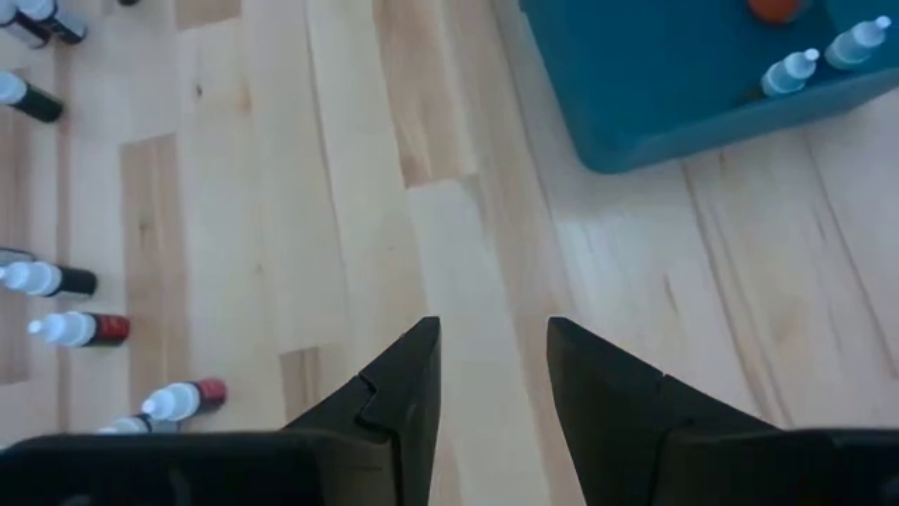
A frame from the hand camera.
What left-right shift would put the TCP in line with the tiny bottle at (23, 96)?
=> Approximately 27.3 cm to the left.
how to center the jaws on the small bottle at (179, 401)? left or right, up or down, how much
=> Move 14.3 cm to the left and 8.8 cm down to align with the small bottle at (179, 401).
Depth of the tiny bottle at (23, 96) from the viewer?
=> Approximately 27.7 cm.
To aim straight at the tiny bottle at (23, 96), how far up or down in the tool frame should the gripper travel?
=> The tiny bottle at (23, 96) is 5.0 cm up.
